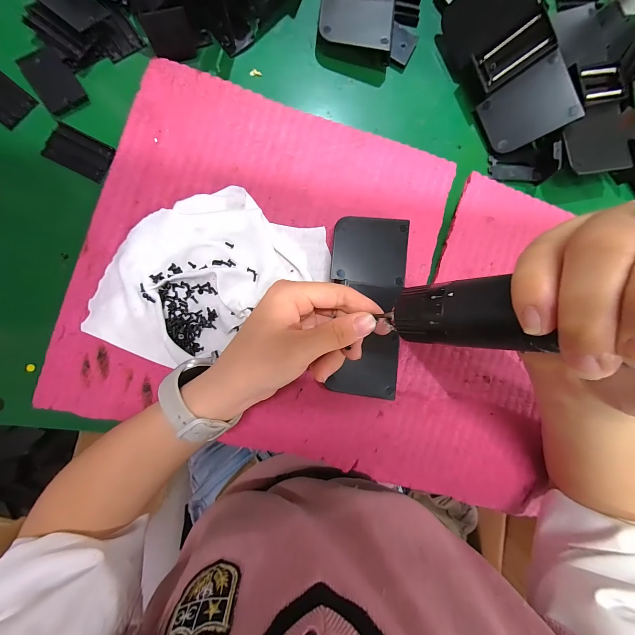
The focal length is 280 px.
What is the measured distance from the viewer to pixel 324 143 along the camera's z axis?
0.279 metres

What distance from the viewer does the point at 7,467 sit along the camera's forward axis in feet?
2.469

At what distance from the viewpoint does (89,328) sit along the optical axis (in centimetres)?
24.8

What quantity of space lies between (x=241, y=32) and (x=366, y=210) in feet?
0.682

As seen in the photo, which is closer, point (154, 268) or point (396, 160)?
point (154, 268)

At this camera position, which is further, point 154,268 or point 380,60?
point 380,60

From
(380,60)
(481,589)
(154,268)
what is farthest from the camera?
(380,60)

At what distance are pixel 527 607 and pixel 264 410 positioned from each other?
227mm

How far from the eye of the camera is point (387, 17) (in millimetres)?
270

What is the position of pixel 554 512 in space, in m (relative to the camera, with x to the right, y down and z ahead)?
(0.203, 0.167, 0.243)

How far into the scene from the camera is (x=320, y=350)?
0.613ft

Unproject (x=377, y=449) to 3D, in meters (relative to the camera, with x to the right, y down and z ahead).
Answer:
(0.058, 0.127, 0.272)

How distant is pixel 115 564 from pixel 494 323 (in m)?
0.309

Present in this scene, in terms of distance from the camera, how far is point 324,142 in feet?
0.916

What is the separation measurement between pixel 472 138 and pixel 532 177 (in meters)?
0.076

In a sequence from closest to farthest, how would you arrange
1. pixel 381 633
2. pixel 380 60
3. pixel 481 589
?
pixel 381 633 < pixel 481 589 < pixel 380 60

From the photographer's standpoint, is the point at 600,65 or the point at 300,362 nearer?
the point at 300,362

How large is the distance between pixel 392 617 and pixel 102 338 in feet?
0.969

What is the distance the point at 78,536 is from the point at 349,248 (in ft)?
1.017

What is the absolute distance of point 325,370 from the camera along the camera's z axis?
19.8 centimetres

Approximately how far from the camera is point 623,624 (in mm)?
158

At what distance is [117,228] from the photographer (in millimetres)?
251

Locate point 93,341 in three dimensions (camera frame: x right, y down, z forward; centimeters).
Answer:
(-19.8, 2.1, 24.9)
